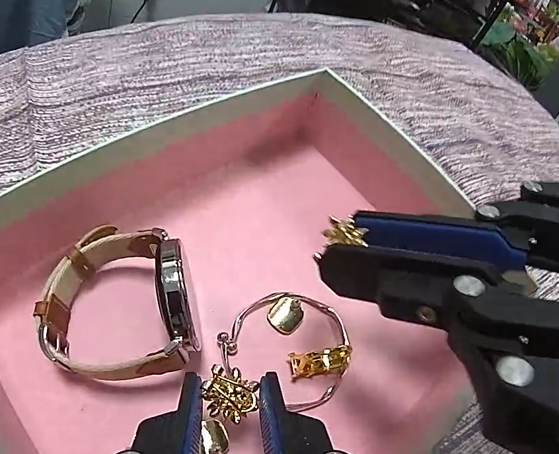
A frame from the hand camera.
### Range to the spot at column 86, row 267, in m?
0.14 meters

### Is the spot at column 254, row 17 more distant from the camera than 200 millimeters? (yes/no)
yes

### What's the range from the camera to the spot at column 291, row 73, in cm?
27 centimeters

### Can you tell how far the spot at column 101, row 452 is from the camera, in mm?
116 millimeters

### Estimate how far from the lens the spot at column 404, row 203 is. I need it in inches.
8 inches

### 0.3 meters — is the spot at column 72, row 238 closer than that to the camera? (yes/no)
yes

